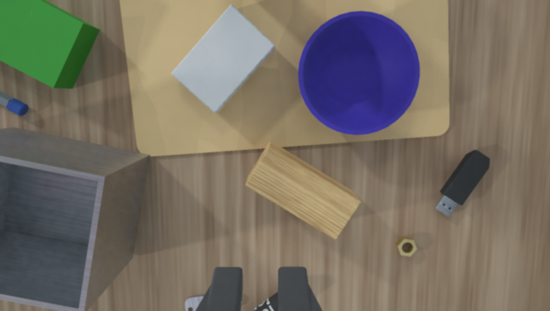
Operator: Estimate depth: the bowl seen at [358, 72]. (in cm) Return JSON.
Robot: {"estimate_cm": 29.9}
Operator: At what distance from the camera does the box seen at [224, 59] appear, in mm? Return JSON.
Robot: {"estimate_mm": 282}
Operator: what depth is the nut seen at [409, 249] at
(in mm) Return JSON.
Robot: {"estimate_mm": 321}
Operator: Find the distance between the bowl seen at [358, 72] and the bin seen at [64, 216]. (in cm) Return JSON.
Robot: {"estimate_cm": 24.1}
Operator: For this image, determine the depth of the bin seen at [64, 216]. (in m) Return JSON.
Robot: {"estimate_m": 0.314}
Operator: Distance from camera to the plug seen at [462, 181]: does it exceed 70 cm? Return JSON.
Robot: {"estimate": false}
